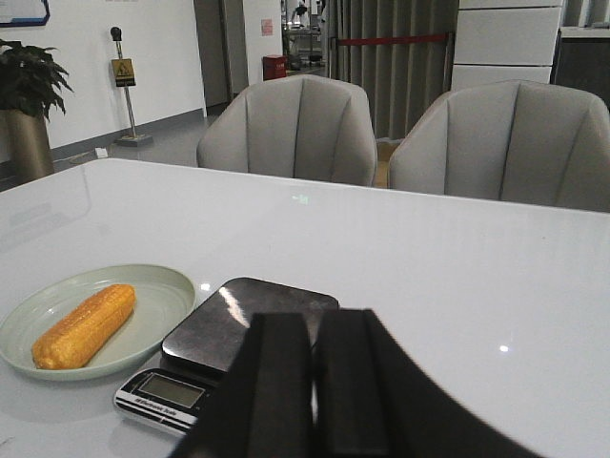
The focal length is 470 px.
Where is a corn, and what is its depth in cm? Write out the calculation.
Location: (67, 347)
Opposite edges: (41, 368), (135, 291)
Apparent size = sqrt((135 - 41)**2 + (368 - 291)**2) = 122 px
Real size ~ 12.1 cm
Depth = focal length * real size / apparent size = 470 * 12.1 / 122 = 46.6 cm
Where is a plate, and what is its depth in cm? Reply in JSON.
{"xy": [164, 291], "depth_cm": 56.8}
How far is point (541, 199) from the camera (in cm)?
104.8
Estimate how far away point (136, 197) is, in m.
0.918
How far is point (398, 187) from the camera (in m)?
1.106
